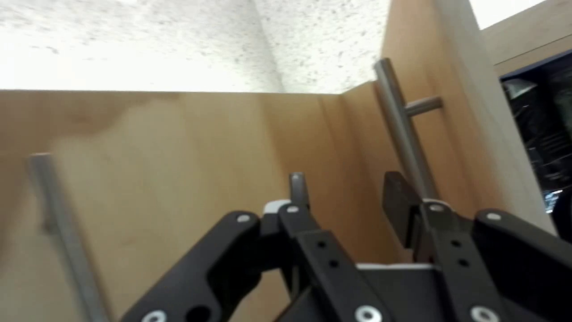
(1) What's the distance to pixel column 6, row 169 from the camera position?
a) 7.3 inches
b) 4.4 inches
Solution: a)
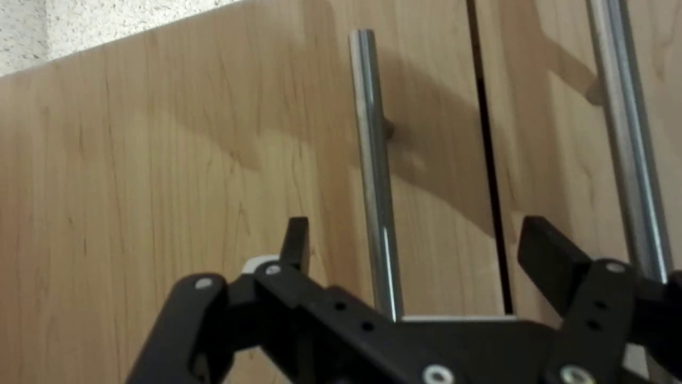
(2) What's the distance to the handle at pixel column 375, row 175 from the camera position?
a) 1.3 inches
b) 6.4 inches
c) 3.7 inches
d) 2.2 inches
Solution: b)
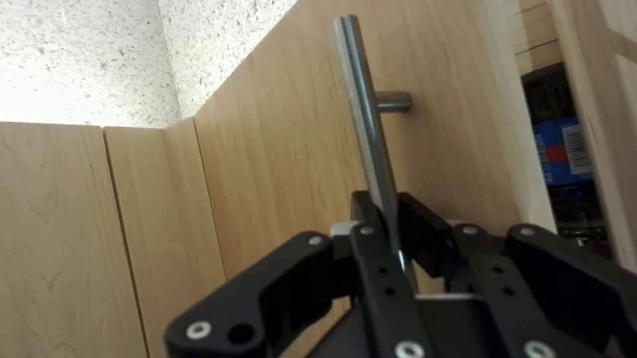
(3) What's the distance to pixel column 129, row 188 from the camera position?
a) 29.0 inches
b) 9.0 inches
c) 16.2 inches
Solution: c)
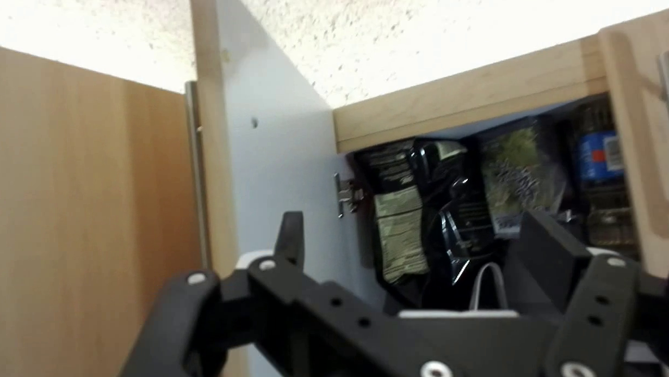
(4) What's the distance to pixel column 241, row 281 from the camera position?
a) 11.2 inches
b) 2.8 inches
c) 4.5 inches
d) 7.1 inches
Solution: c)
